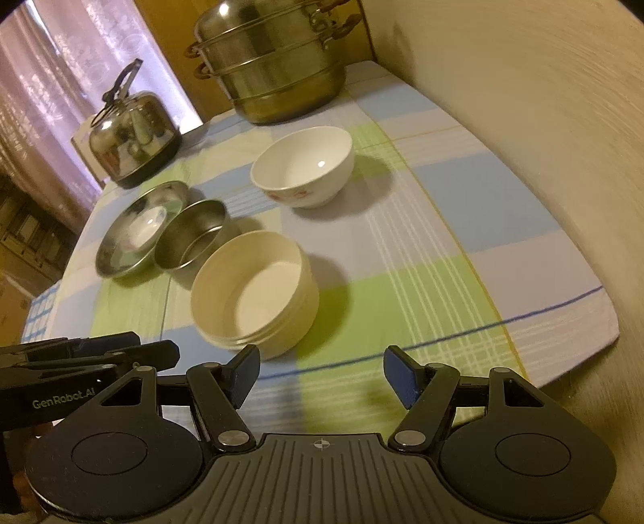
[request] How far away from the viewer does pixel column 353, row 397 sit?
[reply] The camera's distance to pixel column 353, row 397 comes out to 22.4 centimeters.
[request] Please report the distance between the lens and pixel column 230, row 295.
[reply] The distance from the camera to pixel column 230, row 295 is 31.1 centimeters.
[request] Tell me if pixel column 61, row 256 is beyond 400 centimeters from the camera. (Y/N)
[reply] N
